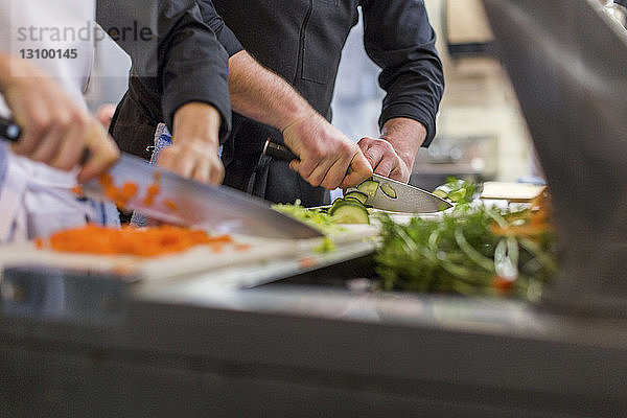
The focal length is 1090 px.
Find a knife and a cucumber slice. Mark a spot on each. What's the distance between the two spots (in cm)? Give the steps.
Knife: pixel (385, 189), depth ≈ 166.3 cm
Cucumber slice: pixel (349, 212), depth ≈ 146.1 cm
Difference across the image ≈ 7.0 cm
Depth difference = 166.3 − 146.1 = 20.2 cm
Distance = √(difference across the image² + depth difference²) = √(7.0² + 20.2²) = 21.4 cm
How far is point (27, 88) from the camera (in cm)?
107.0
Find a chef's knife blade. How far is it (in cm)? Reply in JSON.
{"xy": [198, 204], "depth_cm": 115.8}
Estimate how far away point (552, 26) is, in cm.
101.4
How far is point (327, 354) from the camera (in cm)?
89.3
